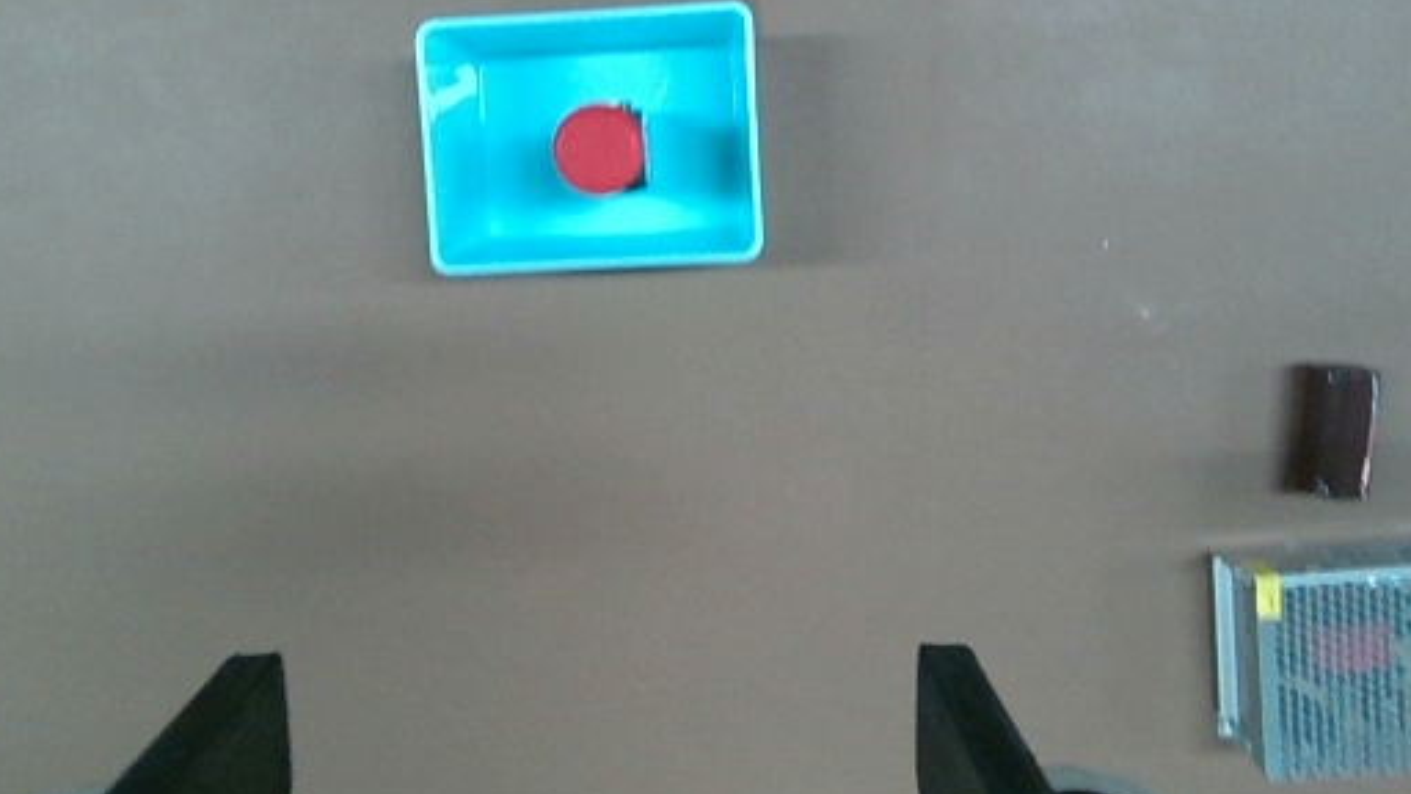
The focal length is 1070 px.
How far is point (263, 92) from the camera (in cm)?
53.1
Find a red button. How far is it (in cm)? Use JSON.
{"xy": [596, 147], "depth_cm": 44.7}
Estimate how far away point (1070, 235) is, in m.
0.514
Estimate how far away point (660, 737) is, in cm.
55.4
